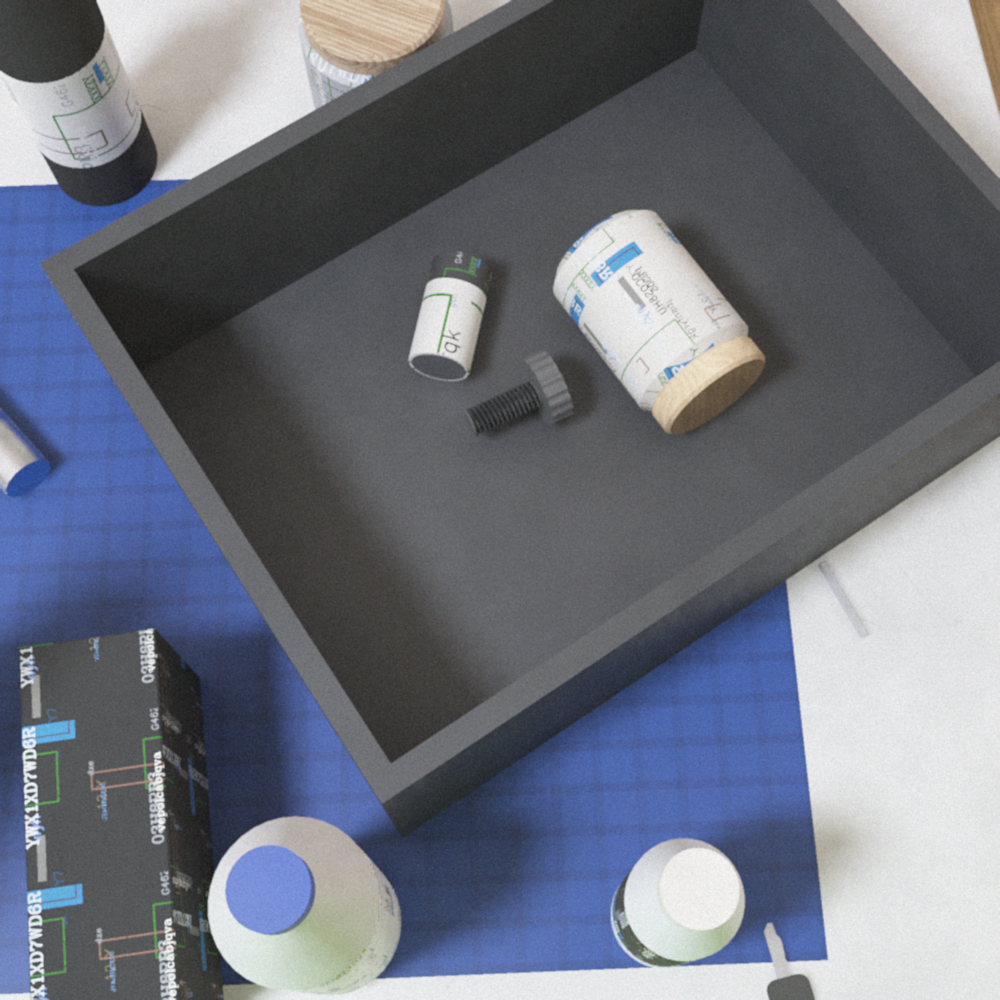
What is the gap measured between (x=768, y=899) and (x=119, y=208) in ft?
1.68

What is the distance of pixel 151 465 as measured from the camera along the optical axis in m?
0.77

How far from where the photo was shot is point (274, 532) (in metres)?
0.75

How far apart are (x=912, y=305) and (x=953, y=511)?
11.9 cm

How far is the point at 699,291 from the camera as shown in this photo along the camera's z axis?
0.72 m

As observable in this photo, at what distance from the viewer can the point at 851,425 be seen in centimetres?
77.0

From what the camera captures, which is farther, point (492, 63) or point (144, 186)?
point (144, 186)

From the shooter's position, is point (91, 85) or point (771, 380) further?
point (771, 380)

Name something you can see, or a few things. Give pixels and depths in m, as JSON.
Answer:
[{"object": "bottle", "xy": [678, 904], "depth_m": 0.545}, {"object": "jar", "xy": [657, 320], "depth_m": 0.718}]

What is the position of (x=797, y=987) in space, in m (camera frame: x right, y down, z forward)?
(0.139, 0.227, 0.674)

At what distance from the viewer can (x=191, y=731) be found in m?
0.69

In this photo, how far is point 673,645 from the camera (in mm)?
701

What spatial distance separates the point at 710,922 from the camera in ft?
1.78

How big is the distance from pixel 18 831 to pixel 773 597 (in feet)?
1.29

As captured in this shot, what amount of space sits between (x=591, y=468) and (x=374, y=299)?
0.15 metres

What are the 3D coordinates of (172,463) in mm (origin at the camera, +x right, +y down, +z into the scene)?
(-145, -16, 640)

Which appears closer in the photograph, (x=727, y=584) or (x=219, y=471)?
(x=727, y=584)

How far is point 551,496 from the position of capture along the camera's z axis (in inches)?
29.82
